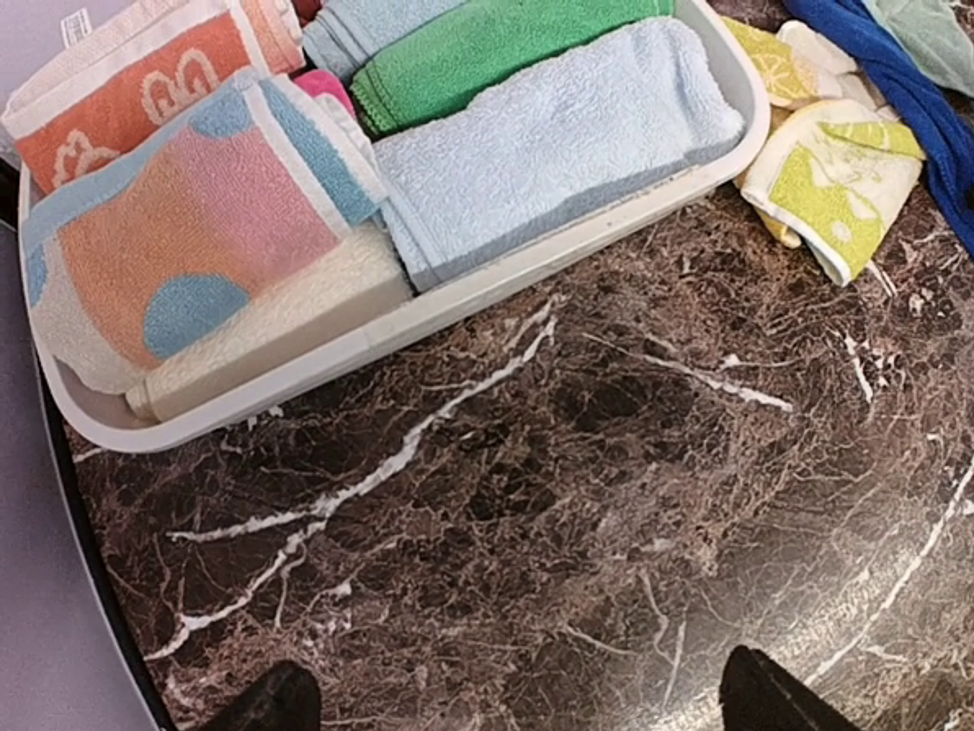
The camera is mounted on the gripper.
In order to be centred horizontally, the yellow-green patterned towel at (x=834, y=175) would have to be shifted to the left.
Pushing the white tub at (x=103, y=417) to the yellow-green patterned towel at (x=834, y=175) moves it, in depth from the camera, farther
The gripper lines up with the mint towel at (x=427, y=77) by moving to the left.
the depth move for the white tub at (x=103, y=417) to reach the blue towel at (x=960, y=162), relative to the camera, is farther
